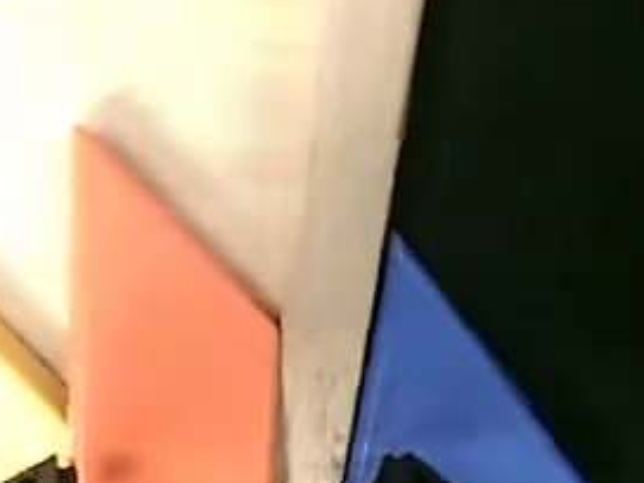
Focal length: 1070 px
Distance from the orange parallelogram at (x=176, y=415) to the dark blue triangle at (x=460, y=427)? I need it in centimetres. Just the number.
3.6
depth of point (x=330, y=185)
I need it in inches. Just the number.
5.0
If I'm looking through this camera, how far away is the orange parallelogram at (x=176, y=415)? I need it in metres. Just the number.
0.134
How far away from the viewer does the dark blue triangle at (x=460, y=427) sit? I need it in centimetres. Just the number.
13.9
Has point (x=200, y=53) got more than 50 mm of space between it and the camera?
yep
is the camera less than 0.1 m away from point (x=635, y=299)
nope
